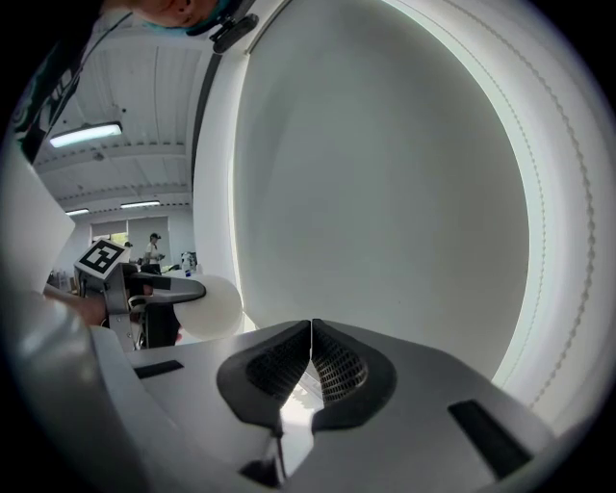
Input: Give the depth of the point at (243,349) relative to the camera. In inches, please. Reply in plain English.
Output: The point at (243,349) sits 2.4 in from the camera.
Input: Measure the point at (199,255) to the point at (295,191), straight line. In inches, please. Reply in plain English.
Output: The actual distance between the point at (199,255) and the point at (295,191) is close to 22.0 in.
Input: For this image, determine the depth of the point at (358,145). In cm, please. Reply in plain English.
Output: The z-distance from the camera to the point at (358,145) is 16.3 cm.
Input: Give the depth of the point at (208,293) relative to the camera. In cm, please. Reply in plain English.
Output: The depth of the point at (208,293) is 19.4 cm.
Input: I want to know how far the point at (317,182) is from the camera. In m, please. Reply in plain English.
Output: Along the camera's viewing axis, the point at (317,182) is 0.224 m out.
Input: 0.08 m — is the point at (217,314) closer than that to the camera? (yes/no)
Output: no
